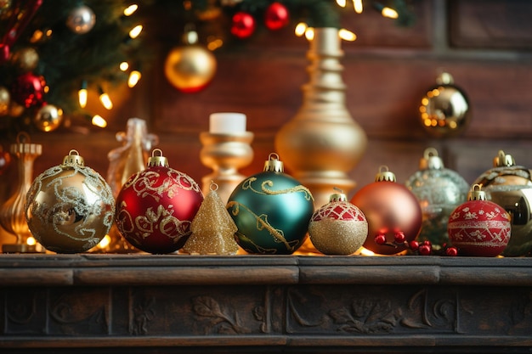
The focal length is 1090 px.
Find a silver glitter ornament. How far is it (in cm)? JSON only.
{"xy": [436, 196], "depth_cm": 110.4}
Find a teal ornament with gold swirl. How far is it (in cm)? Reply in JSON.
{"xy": [271, 211], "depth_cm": 99.1}
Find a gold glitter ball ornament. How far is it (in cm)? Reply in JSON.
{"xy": [70, 206], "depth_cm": 96.1}
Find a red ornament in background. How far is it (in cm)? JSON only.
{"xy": [157, 207], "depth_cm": 97.7}
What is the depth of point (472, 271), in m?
0.955
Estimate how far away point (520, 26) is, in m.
1.300
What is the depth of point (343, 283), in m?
0.944
